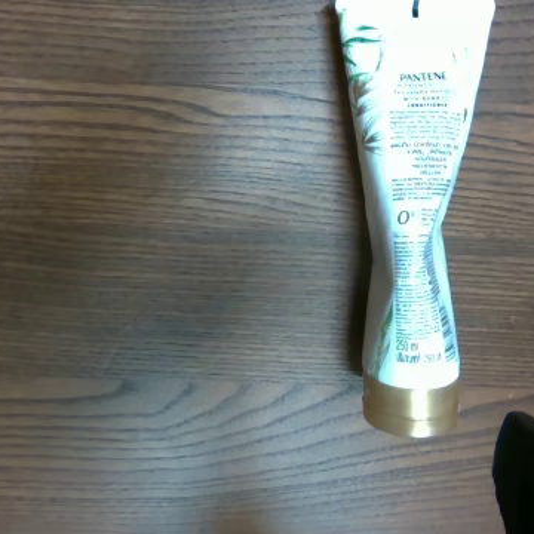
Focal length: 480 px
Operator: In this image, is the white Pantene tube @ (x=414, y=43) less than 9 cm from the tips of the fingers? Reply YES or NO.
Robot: NO
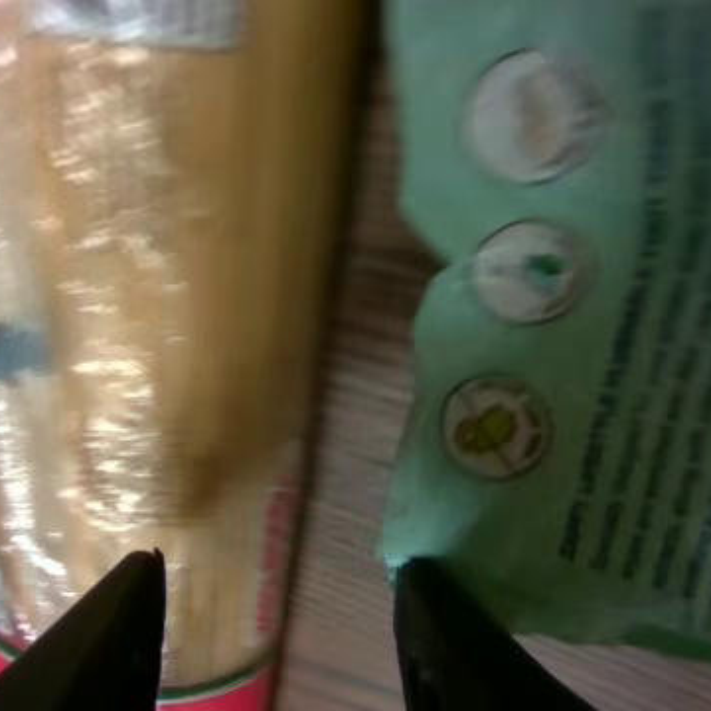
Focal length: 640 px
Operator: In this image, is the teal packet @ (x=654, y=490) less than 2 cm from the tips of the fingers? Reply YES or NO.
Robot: NO
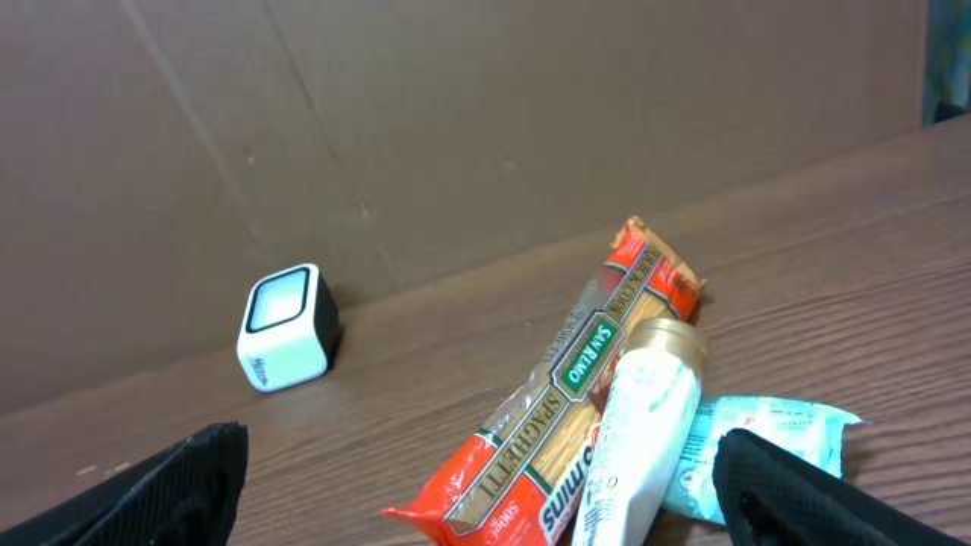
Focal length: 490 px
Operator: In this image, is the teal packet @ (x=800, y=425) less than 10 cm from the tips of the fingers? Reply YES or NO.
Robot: NO
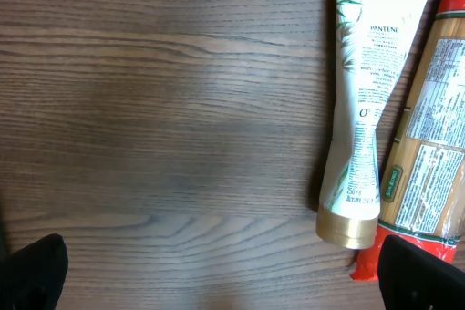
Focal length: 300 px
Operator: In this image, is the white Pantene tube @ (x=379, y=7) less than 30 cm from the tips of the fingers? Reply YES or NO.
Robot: YES
